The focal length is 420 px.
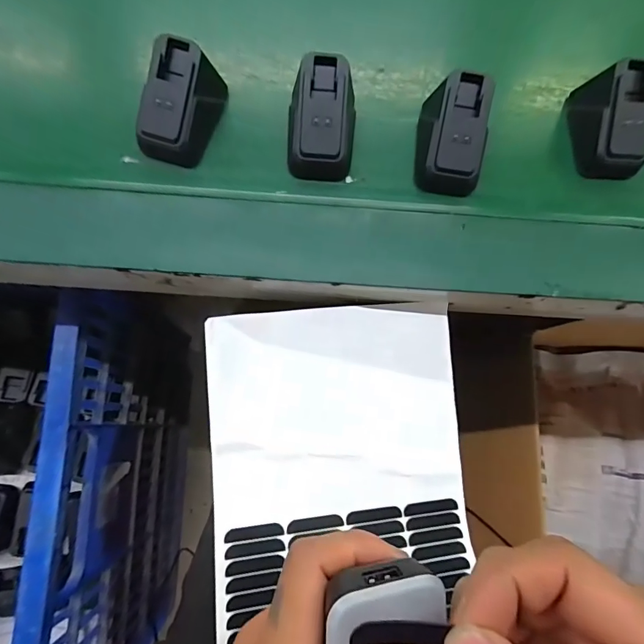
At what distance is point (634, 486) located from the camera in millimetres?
626

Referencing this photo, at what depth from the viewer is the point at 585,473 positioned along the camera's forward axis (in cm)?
64.9

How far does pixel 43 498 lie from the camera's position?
12.45 inches

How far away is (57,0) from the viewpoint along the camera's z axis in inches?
32.89

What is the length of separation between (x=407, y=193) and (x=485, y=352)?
41.0 centimetres

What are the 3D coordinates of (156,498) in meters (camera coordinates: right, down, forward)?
(-0.222, 0.236, 0.567)

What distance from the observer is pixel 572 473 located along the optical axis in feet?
2.151

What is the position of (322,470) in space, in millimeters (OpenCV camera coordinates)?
(0, 100, 285)

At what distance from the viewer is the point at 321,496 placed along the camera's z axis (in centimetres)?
28.0

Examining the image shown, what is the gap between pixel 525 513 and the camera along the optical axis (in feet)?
1.849

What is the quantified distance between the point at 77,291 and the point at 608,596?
39.0 centimetres

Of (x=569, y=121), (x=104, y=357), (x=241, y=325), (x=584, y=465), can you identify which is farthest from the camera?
(x=584, y=465)

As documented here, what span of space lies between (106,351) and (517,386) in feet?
1.746

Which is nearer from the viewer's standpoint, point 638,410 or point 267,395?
point 267,395

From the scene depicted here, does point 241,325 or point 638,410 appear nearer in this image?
point 241,325

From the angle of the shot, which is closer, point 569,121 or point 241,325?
point 241,325

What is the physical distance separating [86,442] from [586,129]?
48.1 cm

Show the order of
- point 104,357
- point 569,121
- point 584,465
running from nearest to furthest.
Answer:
point 569,121
point 104,357
point 584,465

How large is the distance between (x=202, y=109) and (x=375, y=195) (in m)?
0.126

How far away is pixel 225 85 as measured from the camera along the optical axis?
29.8 cm

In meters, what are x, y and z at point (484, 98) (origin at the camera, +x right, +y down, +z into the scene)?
(0.100, -0.138, 0.261)

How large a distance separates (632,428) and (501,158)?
580mm

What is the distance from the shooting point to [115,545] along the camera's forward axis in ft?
1.529
